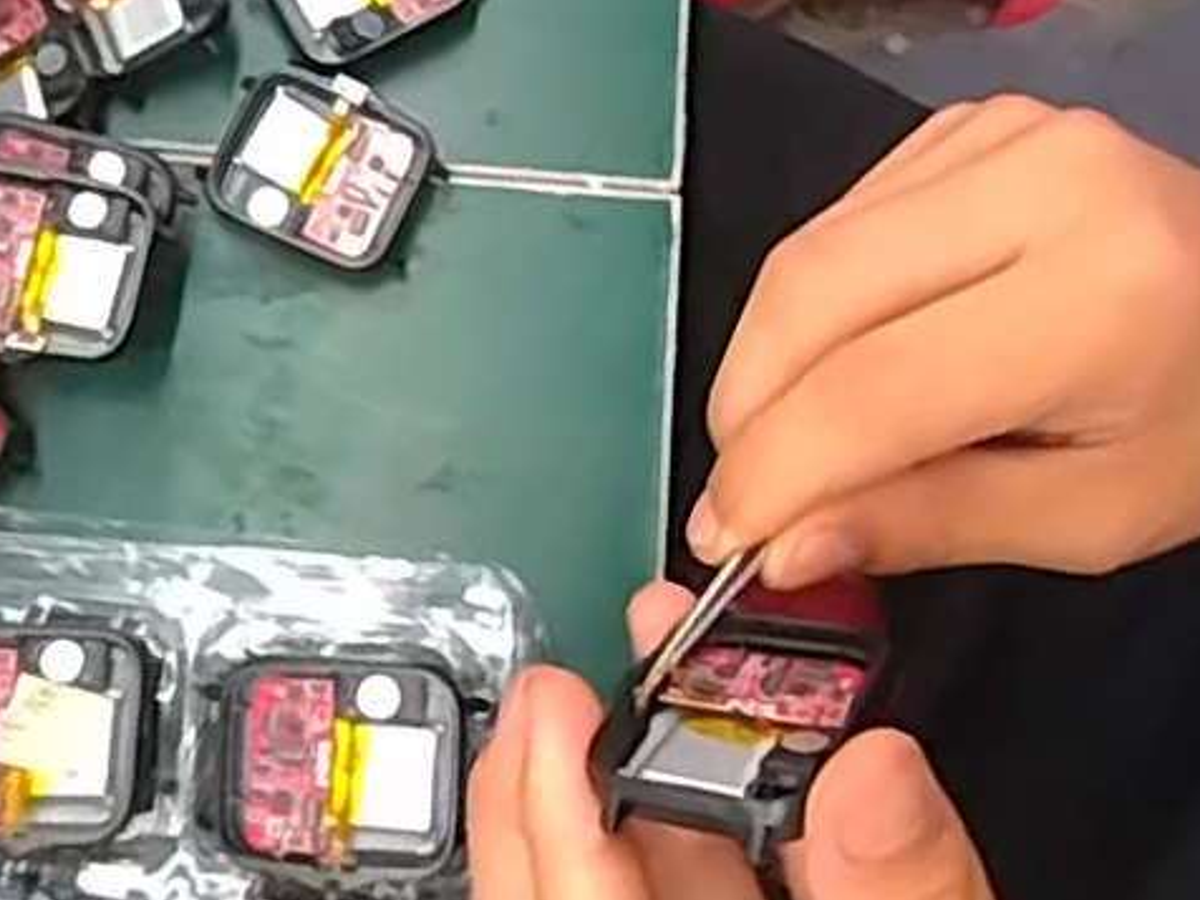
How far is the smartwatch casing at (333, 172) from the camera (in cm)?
32.2
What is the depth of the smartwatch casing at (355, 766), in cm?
25.6
